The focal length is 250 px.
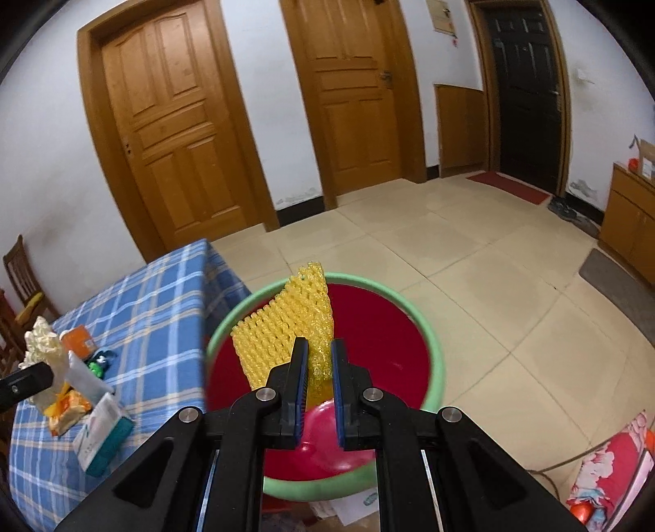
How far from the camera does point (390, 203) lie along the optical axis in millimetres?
1720

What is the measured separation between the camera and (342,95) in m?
1.526

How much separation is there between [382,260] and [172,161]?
150.4 centimetres

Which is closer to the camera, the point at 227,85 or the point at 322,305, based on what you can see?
the point at 322,305

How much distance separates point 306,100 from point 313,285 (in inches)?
63.96

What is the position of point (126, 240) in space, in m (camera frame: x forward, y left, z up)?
(1.293, 1.294, 0.265)

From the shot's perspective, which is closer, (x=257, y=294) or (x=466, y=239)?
(x=257, y=294)

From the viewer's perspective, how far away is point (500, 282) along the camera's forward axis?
0.924 metres

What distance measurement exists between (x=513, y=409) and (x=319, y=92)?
2056 millimetres

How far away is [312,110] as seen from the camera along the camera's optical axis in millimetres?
1353

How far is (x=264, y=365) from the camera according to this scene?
0.133 m

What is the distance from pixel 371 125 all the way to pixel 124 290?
2.022 metres

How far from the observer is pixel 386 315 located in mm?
279

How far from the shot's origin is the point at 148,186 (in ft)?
4.524

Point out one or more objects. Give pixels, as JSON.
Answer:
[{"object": "small teal-and-white box", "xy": [105, 434]}, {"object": "yellow foam net sheet", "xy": [283, 332]}, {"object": "cabinet", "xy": [631, 221]}, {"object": "chair", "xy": [21, 278]}]

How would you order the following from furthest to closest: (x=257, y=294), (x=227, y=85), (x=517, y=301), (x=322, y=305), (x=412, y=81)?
(x=412, y=81) > (x=227, y=85) > (x=517, y=301) > (x=257, y=294) > (x=322, y=305)

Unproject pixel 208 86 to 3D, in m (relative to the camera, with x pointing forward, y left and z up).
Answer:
(1.167, 0.741, 1.269)

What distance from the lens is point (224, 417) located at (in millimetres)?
68
